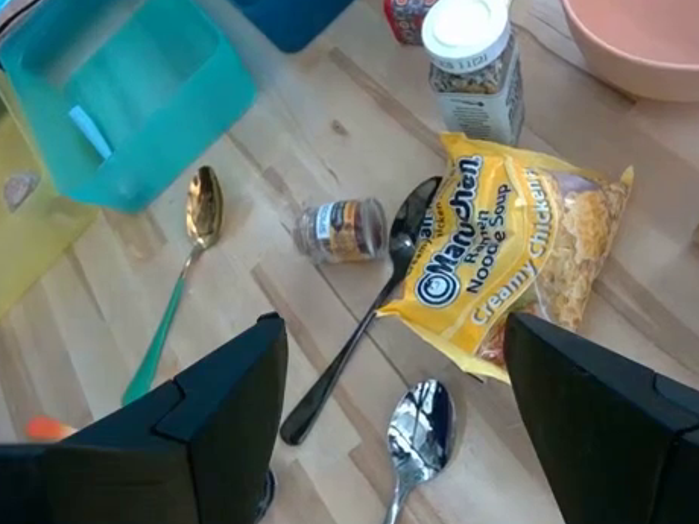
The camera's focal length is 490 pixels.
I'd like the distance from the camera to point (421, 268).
10.8 inches.
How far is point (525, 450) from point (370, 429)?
3.7 inches.
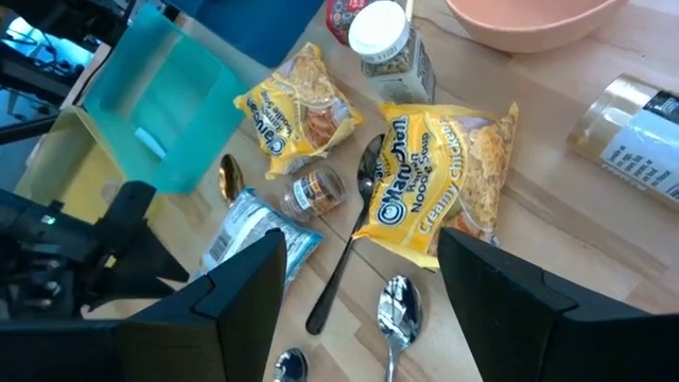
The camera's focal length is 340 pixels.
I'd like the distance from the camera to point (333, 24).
14.2 inches.
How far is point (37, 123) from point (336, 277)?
21.9 inches.
